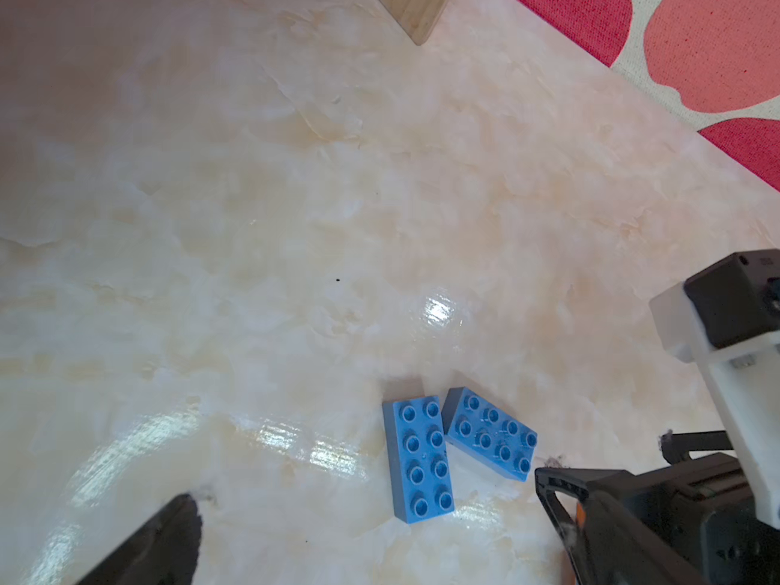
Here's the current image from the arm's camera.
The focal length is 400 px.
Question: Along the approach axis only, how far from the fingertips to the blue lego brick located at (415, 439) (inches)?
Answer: 4.5 inches.

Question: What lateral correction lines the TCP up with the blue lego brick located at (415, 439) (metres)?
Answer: Right: 0.012 metres.

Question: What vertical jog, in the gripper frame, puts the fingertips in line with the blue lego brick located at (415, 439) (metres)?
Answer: Down: 0.099 metres.

